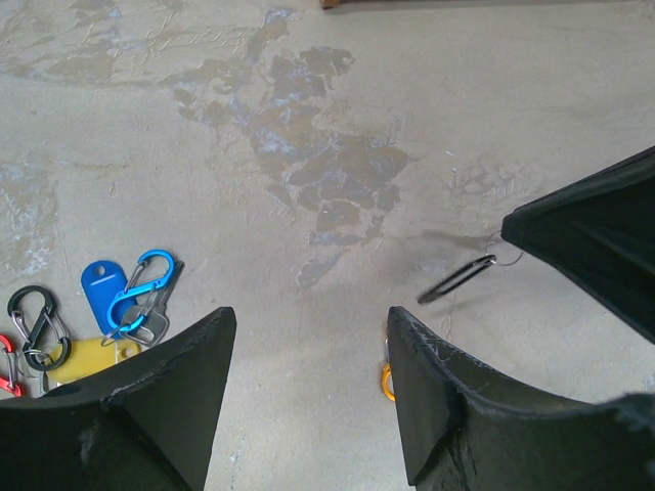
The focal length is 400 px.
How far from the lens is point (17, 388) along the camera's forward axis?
21.6cm

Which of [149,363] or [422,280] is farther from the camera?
[422,280]

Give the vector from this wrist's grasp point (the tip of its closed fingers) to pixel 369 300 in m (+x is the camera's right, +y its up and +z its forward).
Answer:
(0.032, -0.007, 0.103)

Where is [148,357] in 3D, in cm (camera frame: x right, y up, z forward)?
(-4.3, -2.5, 9.3)

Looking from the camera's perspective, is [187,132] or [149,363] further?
[187,132]

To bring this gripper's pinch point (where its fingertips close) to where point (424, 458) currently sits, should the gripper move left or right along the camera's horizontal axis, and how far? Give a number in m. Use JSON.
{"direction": "right", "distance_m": 0.029}

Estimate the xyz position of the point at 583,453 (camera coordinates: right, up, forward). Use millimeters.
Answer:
(26, -21, 41)

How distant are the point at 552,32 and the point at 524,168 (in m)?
0.121

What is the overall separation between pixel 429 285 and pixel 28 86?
0.950ft

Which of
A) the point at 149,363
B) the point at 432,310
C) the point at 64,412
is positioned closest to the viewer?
the point at 64,412

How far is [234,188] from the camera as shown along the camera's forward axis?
0.256 metres

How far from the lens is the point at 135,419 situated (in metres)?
0.070

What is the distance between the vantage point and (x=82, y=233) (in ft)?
0.786

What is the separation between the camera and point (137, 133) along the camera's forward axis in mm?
256

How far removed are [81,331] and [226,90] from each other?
177 millimetres

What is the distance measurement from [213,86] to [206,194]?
0.254ft

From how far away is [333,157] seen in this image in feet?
0.879

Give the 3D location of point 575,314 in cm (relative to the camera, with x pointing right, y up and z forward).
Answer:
(16.3, -4.4, 26.4)

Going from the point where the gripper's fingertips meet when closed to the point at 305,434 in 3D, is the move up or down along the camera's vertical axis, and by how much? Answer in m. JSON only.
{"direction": "down", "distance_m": 0.083}

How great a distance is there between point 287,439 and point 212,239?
12.7 cm

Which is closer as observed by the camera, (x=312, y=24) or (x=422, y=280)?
(x=422, y=280)

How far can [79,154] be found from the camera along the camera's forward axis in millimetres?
249

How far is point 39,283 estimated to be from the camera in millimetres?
231

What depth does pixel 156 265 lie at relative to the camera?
9.47 inches

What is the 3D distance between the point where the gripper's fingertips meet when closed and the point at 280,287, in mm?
101

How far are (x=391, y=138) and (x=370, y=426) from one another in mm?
187

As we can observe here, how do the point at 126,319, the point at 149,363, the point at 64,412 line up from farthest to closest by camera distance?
the point at 126,319, the point at 149,363, the point at 64,412
